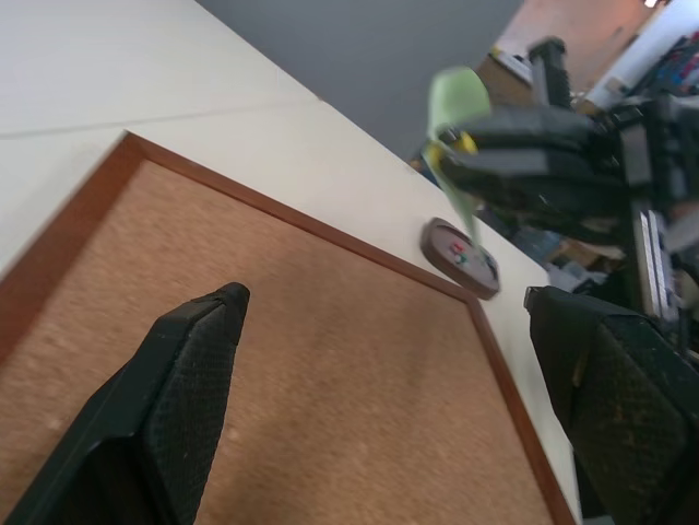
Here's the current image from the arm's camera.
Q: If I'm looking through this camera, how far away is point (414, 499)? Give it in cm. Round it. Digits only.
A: 19
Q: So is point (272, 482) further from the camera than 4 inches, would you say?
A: Yes
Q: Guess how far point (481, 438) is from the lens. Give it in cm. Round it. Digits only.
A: 24
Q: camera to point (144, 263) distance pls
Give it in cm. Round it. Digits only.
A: 20
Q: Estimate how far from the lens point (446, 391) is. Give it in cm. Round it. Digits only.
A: 26
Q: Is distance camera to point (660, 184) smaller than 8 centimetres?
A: No
